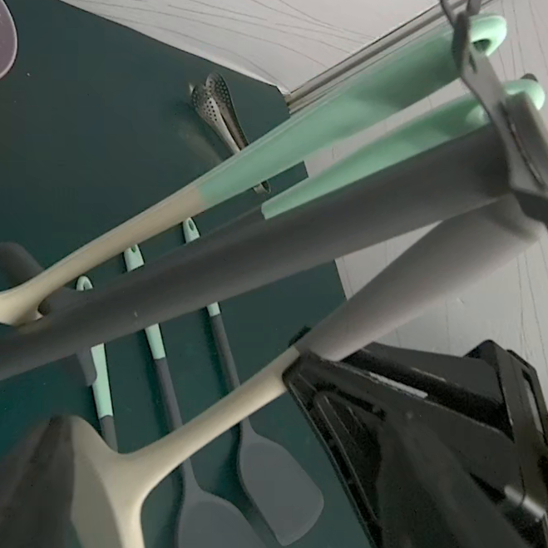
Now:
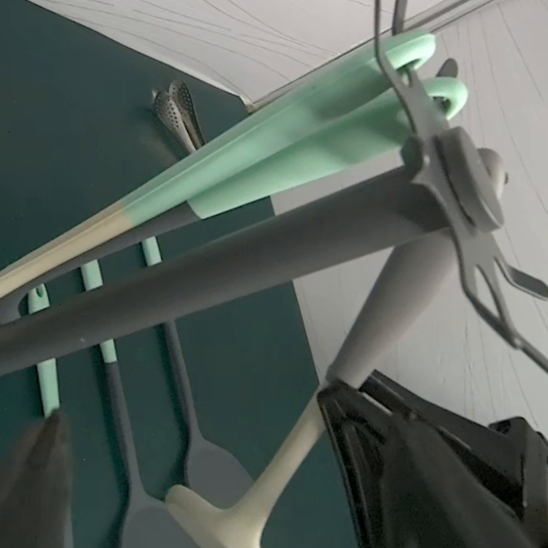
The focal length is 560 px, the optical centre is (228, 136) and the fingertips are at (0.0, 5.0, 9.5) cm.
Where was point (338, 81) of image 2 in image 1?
[396, 65]
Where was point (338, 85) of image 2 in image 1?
[396, 68]
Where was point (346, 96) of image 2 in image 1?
[405, 78]
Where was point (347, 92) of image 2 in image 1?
[405, 74]
